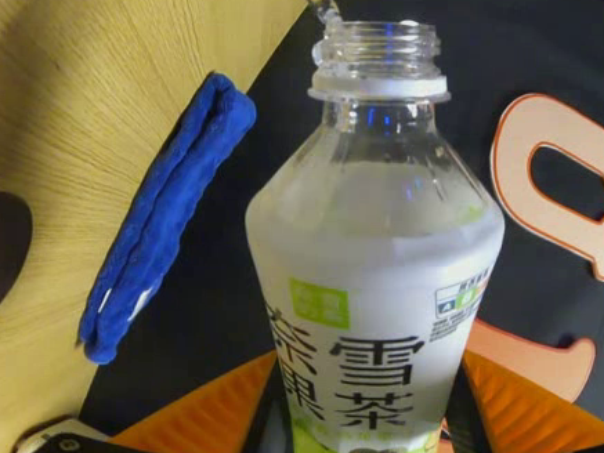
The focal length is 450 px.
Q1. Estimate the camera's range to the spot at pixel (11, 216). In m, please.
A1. 0.197 m

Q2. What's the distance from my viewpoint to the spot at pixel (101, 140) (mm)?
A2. 263 mm

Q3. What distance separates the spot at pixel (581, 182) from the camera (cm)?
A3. 59.1 cm

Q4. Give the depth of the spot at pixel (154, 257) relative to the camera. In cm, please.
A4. 44.0 cm

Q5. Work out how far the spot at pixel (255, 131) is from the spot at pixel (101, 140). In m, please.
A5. 0.317 m

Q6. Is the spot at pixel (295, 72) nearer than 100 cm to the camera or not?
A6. yes

